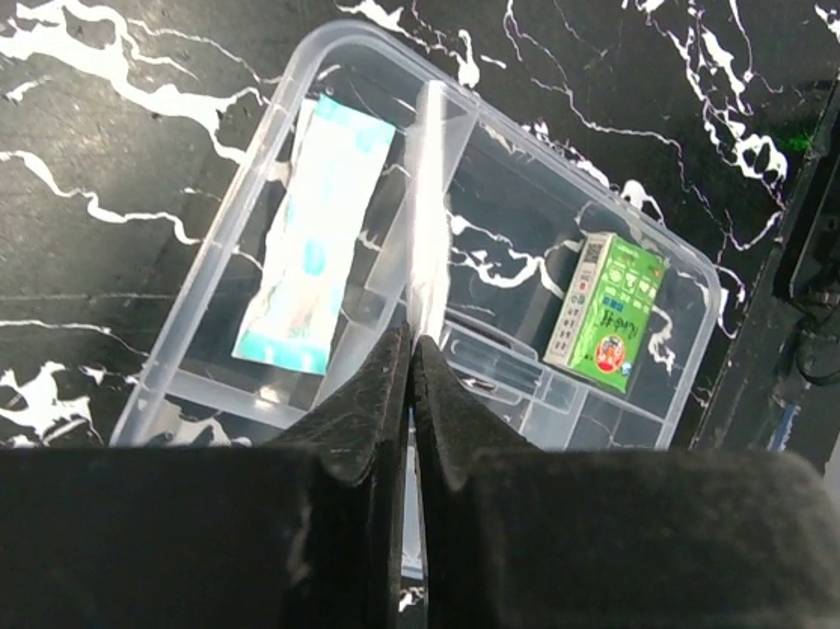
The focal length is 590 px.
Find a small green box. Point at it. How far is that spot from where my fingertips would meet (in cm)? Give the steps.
Where the fingertips would meet: pixel (410, 346), depth ≈ 14.9 cm
Small green box: pixel (611, 297), depth ≈ 23.2 cm
Ahead = object depth - fingertip depth = 23.2 - 14.9 = 8.3 cm
Right of the fingertips ≈ 7.8 cm
Down from the fingertips ≈ -0.8 cm
Distance = √(ahead² + right² + down²) = √(8.3² + 7.8² + (-0.8)²) = 11.4 cm
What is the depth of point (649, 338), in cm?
27.6
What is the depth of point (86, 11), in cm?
16.4
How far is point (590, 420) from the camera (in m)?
0.263
